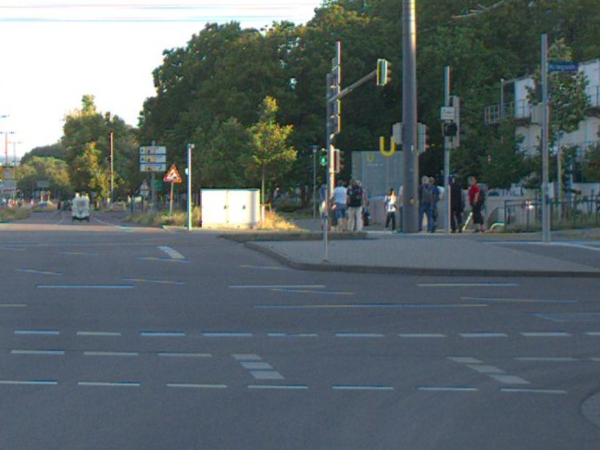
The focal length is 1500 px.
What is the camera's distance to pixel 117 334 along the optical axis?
1601cm

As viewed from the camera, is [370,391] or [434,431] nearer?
[434,431]

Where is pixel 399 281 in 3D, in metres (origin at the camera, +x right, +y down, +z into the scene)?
(1.52, 0.83, 23.82)

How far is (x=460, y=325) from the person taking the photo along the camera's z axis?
57.3ft

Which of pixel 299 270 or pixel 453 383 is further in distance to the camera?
pixel 299 270

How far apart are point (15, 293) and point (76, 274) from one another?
402 centimetres

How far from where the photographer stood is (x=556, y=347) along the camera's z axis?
1569cm

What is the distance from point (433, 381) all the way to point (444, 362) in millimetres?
1359

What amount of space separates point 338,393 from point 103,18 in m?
28.1

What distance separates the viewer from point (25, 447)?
909cm

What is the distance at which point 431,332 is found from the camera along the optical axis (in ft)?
54.8

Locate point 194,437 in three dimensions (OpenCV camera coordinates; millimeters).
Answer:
(-679, 1312, 9716)

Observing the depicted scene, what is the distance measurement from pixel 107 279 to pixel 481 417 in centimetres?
1379

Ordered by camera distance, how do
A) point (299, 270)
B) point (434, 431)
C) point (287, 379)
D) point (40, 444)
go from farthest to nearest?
1. point (299, 270)
2. point (287, 379)
3. point (434, 431)
4. point (40, 444)

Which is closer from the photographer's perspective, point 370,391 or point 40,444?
point 40,444

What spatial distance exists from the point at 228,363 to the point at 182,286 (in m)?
8.83

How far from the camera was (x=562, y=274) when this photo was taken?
24.9 meters

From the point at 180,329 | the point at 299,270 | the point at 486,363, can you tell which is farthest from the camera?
the point at 299,270

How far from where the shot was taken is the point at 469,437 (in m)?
10.2

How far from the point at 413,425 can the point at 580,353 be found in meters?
5.08

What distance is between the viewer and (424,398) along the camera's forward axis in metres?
11.9

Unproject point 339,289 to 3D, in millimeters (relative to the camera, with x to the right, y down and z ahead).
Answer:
(556, 897, 22284)

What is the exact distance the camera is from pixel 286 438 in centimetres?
986
